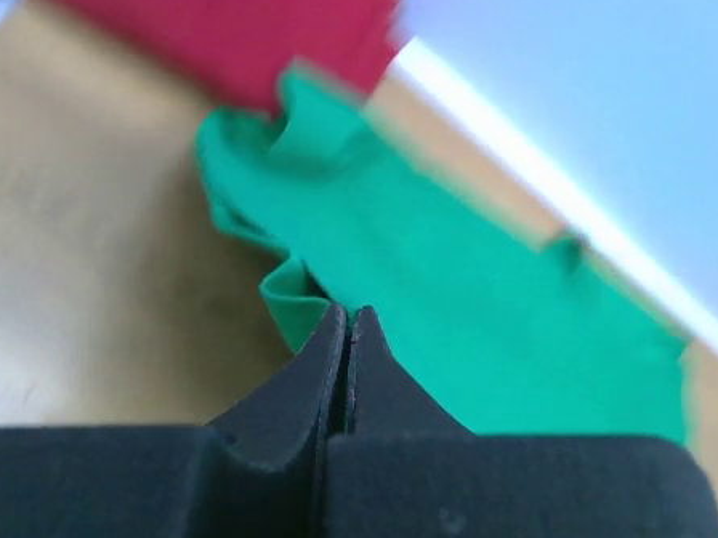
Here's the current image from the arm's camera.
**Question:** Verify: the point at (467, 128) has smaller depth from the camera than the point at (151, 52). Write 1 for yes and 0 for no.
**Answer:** 0

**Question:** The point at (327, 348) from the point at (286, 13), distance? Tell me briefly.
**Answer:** Best guess: 0.470 meters.

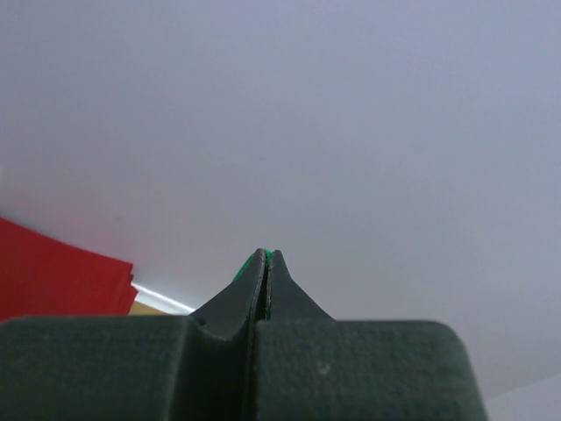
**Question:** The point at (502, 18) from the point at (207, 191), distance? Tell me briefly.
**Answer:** Best guess: 0.421 meters.

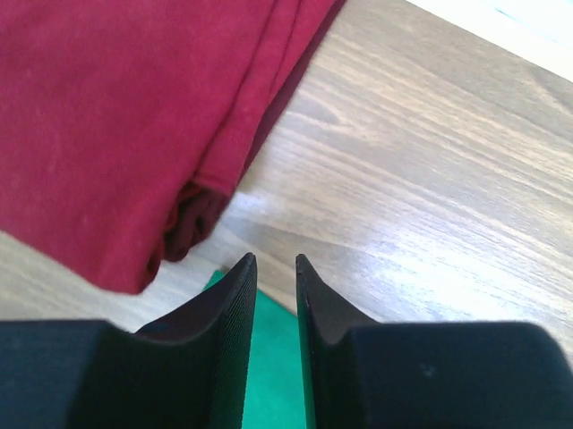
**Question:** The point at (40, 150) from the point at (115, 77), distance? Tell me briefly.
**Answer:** Best guess: 0.041 meters.

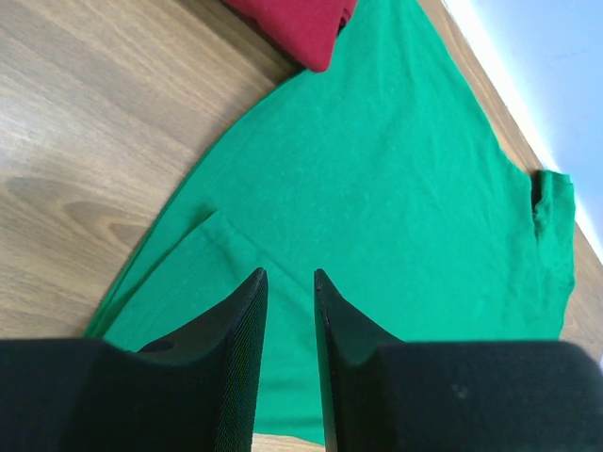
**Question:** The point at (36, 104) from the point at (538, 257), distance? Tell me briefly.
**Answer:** Best guess: 0.559 meters.

